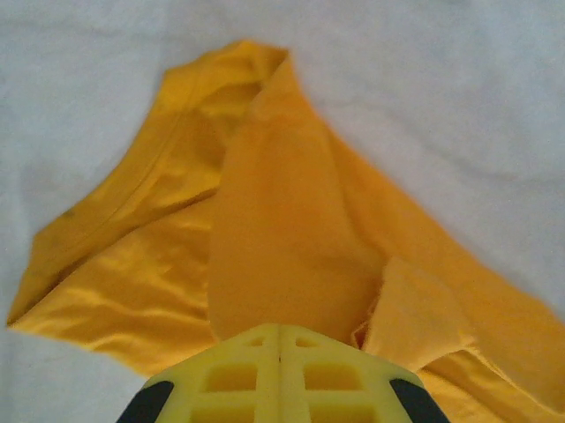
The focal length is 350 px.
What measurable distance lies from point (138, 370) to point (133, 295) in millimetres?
52

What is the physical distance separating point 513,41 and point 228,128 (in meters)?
0.26

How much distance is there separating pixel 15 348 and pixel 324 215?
8.79 inches

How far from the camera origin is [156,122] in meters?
0.23

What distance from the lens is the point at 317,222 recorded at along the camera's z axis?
25.0cm

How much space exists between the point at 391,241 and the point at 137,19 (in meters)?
0.24

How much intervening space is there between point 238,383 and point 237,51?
8.65 inches

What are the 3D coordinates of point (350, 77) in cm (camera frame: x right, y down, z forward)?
(5.6, -10.4, 26.5)

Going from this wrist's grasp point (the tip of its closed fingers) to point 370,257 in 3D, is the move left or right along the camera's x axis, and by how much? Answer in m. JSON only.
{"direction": "right", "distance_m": 0.069}

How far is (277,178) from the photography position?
0.807 feet

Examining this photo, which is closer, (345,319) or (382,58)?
(345,319)

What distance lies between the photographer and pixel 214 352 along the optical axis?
7.3cm

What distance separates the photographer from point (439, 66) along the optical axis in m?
0.28

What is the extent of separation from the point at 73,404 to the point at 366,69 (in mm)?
321

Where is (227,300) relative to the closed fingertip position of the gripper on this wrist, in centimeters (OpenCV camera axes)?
(-3.4, 2.4, 13.9)

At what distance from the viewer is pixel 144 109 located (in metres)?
0.23

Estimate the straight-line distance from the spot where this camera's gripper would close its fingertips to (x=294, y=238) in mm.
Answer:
155

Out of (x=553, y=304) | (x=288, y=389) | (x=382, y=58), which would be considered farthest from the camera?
(x=553, y=304)

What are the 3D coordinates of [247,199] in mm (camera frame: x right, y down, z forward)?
(-21, -9, 241)

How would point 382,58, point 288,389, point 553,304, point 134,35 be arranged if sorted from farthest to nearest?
1. point 553,304
2. point 382,58
3. point 134,35
4. point 288,389

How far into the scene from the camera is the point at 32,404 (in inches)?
8.94

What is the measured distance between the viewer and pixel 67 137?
0.725 feet

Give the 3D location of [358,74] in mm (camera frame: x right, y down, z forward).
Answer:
(63, -107, 266)

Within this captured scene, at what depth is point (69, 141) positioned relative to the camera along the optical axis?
0.727 feet

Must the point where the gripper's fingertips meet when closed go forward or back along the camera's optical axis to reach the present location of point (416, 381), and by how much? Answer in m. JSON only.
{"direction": "back", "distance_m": 0.031}

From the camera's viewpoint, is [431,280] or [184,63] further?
[431,280]

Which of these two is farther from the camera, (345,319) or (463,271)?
(463,271)
